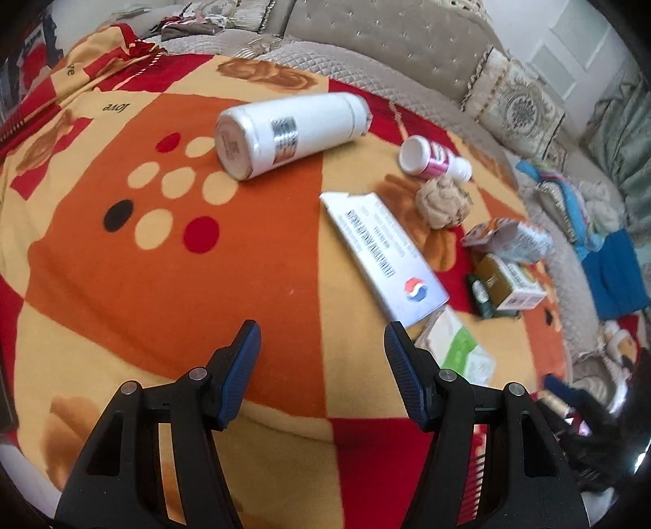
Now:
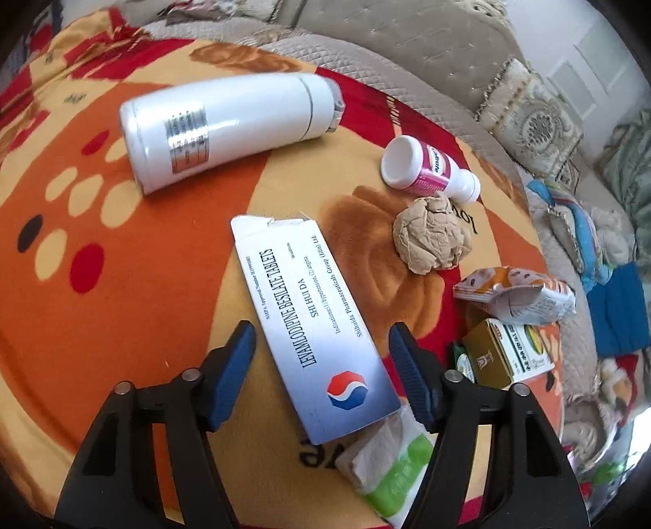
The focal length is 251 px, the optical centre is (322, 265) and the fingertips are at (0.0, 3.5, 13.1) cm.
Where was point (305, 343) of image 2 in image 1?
[386, 263]
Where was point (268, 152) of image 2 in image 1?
[322, 152]
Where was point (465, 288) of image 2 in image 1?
[470, 238]
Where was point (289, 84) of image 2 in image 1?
[338, 101]
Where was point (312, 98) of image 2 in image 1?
[353, 112]
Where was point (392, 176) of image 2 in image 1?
[408, 166]
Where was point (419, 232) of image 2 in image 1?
[435, 200]
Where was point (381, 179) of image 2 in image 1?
[400, 169]
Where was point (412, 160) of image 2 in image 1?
[423, 153]
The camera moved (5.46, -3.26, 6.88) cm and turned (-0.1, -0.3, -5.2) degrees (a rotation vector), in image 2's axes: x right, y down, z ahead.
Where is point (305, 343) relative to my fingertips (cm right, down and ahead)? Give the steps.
Same point in image 1: (386, 263)
Lens distortion: small
Corrected for the turn = (386, 263) rotated by (0.1, 0.3, 5.2) degrees = (387, 268)
Shift in x = 387 - 305 = 82 px
Pixels from centre = 387 - 322 = 65 px
Depth = (focal length * move right - pixels from centre * move ahead) / shift = (251 * 5.46 - 65 * 6.88) / 82 = (1370.46 - 447.2) / 82 = 923.26 / 82 = 11.3 cm
Right of the camera = (x - centre x) * depth / focal length = (305 - 322) * 11.3 / 251 = -0.8 cm
Down from the camera = (y - centre y) * depth / focal length = (343 - 265) * 11.3 / 251 = 3.5 cm
From the fingertips = (right, down, depth) - fingertips = (-0.8, 3.5, 11.3) - (0.0, 3.5, 13.1) = (-0.8, 0.0, -1.8) cm
If I closed now, would that point be between the fingertips? yes
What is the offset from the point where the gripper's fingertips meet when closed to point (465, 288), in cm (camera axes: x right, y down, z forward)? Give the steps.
Same point in image 1: (470, 238)
Lens distortion: too large to triangulate
Depth by eye ≈ 16.7 cm
Right of the camera ≈ 10.8 cm
Down from the camera ≈ 1.7 cm
From the fingertips = (right, down, depth) - fingertips = (10.8, 1.7, 16.7) - (0.0, 3.5, 13.1) = (10.8, -1.8, 3.6) cm
If I closed now, would that point be between the fingertips? no
